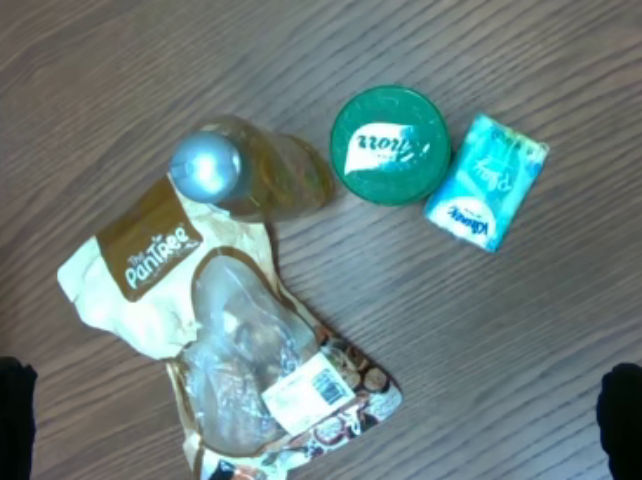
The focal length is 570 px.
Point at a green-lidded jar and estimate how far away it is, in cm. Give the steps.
Position in the image: (392, 145)
Opposite edges: (331, 145), (449, 145)
Size in pixels = 449 - 331 = 118 px
Physical size: about 6.3 cm
Distance from the camera = focal length * physical size / size in pixels = 570 * 6.3 / 118 = 30.4 cm
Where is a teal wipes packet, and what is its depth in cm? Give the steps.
Position in the image: (472, 206)
Opposite edges: (457, 235), (513, 131)
Size in pixels = sqrt((513 - 457)^2 + (235 - 131)^2) = 118 px
Physical size: about 7.3 cm
Distance from the camera = focal length * physical size / size in pixels = 570 * 7.3 / 118 = 35.3 cm
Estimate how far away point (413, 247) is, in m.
0.384
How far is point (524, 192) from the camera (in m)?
0.347
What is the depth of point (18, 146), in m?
0.441
